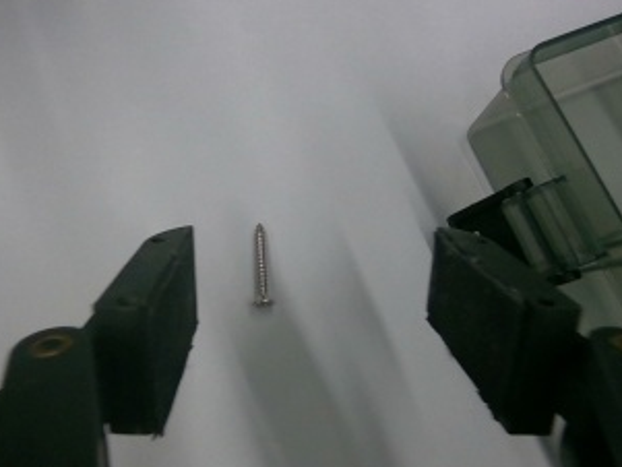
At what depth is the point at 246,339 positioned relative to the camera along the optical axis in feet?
0.425

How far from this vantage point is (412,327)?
13.3 cm

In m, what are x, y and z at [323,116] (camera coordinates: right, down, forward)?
(0.004, -0.038, 0.146)

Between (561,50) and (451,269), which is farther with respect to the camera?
(561,50)

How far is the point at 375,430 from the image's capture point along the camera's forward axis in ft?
0.413

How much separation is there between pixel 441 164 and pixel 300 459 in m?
0.097

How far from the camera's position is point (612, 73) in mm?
149

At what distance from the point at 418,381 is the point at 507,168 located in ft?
0.213

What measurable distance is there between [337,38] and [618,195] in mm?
101

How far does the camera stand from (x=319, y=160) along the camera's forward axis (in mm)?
143

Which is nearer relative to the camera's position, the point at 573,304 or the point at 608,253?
the point at 573,304

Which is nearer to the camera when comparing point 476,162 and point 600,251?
point 600,251

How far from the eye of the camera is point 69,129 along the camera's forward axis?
0.464 feet

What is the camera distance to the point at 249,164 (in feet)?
0.463

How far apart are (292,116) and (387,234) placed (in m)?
0.048

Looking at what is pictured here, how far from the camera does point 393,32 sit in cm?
15.4

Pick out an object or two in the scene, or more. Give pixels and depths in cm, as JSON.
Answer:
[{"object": "small screw", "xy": [259, 265], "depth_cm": 13.3}]

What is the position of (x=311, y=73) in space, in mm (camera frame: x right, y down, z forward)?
(0, -53, 149)
